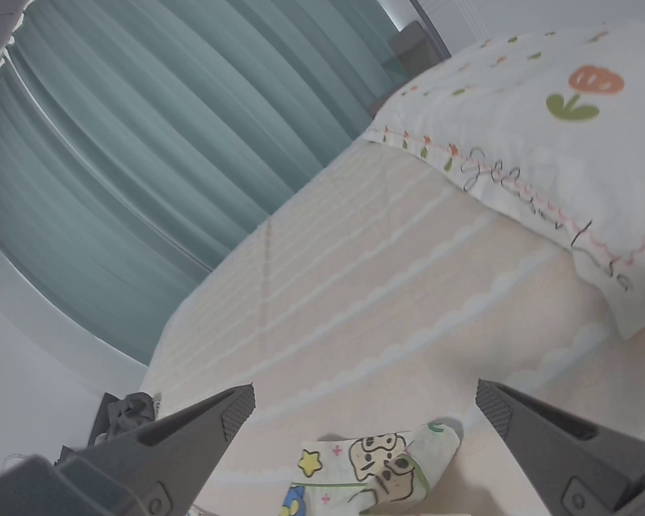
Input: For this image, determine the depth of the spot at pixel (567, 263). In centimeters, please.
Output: 12.3 cm
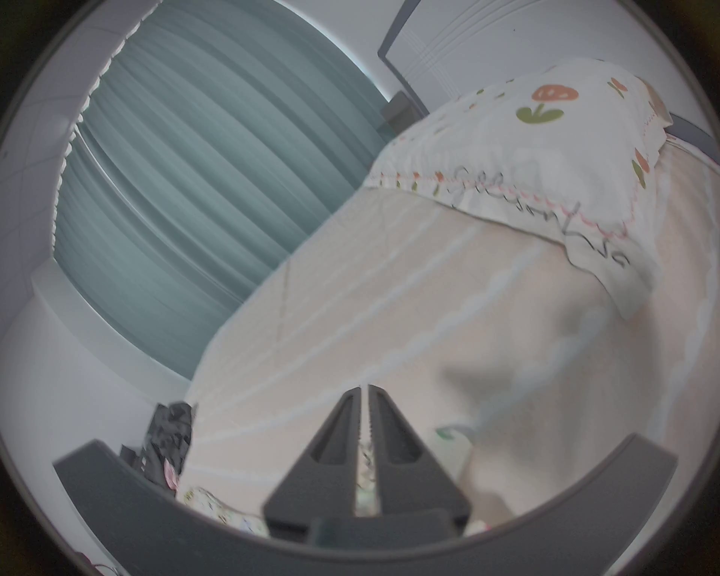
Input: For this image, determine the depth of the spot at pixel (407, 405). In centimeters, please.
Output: 13.3 cm
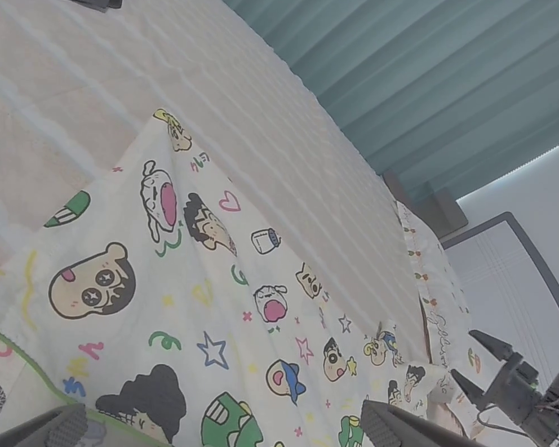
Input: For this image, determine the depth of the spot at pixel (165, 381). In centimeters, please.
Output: 14.1 cm
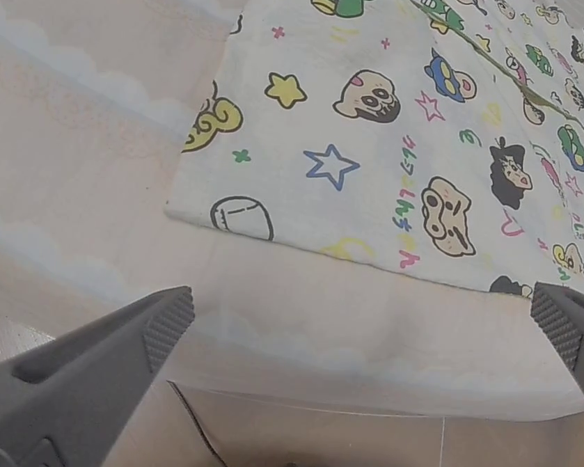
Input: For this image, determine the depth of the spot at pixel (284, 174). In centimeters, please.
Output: 16.8 cm
